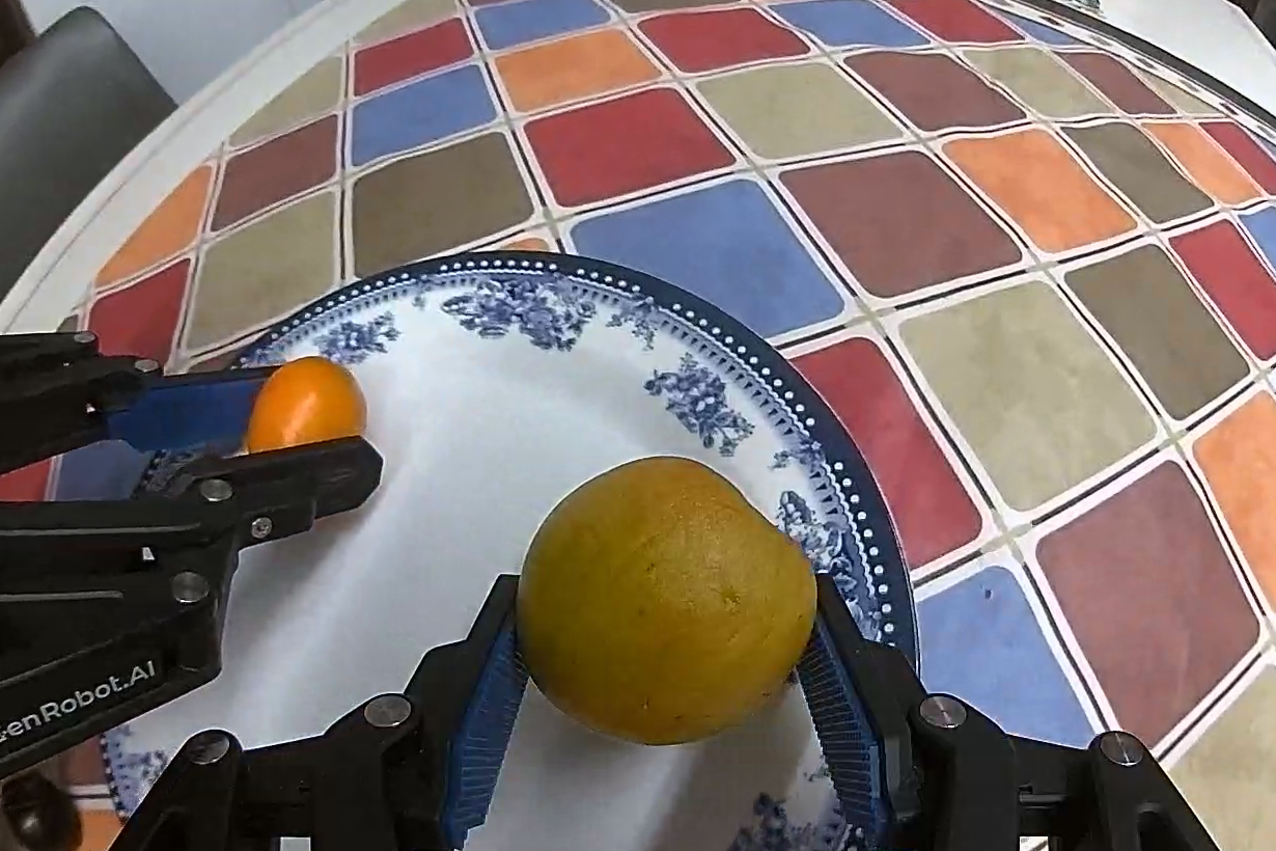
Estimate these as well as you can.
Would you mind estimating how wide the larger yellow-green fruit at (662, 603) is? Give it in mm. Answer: 46 mm
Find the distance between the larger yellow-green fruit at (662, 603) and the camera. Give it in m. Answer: 0.087 m
